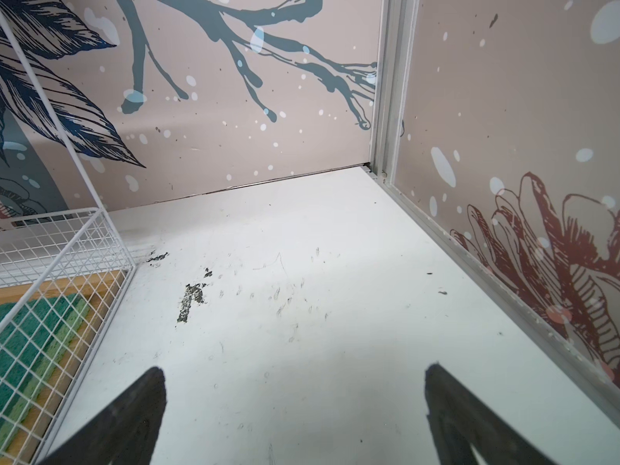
The picture puts the surface at (x=442, y=44) at a depth of 0.34 m.
In this image, the depth of the surface at (x=487, y=433) is roughly 0.07 m.
Seen from the camera, the surface at (x=172, y=449) lies at a depth of 0.17 m.
When the surface at (x=326, y=18) and the surface at (x=587, y=334) are compared by camera distance, the farther is the surface at (x=326, y=18).
Of the two, the surface at (x=224, y=209) and the surface at (x=495, y=271), the one nearest the camera is the surface at (x=495, y=271).
distance from the surface at (x=495, y=271) to the surface at (x=587, y=334) is roughly 0.09 m
